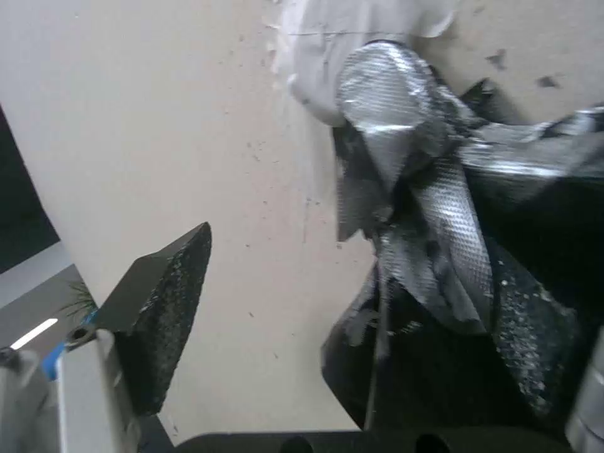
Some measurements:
If I'm looking through this camera, how far away is the spot at (504,90)?

10.9 cm

Give me the depth of the spot at (514,119).

10.9 cm

Distance from the spot at (514,119) to the spot at (504,90)?

0.8 cm

